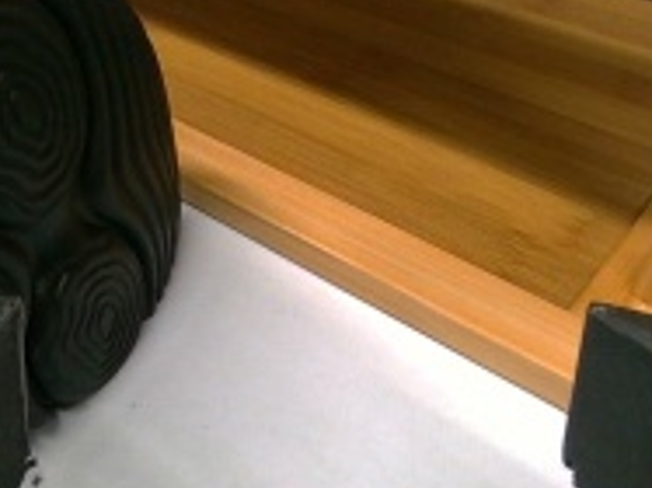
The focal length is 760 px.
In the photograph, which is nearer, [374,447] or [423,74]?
[374,447]

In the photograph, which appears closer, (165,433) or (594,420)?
(594,420)

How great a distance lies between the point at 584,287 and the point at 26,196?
0.136 metres

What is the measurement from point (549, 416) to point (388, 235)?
0.195ft

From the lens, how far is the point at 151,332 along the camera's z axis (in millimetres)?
184

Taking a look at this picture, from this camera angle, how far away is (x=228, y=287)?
0.646 ft

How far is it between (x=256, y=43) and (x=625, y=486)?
226 millimetres

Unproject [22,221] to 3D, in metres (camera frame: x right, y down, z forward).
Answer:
(-0.056, -0.004, 0.134)

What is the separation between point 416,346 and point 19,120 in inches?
4.16

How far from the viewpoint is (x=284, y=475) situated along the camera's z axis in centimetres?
15.8

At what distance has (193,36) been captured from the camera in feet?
0.935

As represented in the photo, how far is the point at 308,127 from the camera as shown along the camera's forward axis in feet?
0.803

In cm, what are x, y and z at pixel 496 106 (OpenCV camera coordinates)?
(5.4, -4.4, 25.9)

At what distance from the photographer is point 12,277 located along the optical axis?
0.440ft

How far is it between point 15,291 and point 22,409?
54 millimetres

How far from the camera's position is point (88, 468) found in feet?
0.506

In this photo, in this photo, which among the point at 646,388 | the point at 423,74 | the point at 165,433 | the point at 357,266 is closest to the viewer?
the point at 646,388

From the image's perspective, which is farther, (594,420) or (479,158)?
(479,158)

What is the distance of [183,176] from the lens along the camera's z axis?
0.711 ft

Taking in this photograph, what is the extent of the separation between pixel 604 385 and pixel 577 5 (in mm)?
254

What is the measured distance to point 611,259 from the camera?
0.670 feet

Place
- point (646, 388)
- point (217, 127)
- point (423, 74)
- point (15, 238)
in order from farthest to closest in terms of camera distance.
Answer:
point (423, 74)
point (217, 127)
point (15, 238)
point (646, 388)

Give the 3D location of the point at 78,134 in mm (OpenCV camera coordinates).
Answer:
(-49, -22, 145)
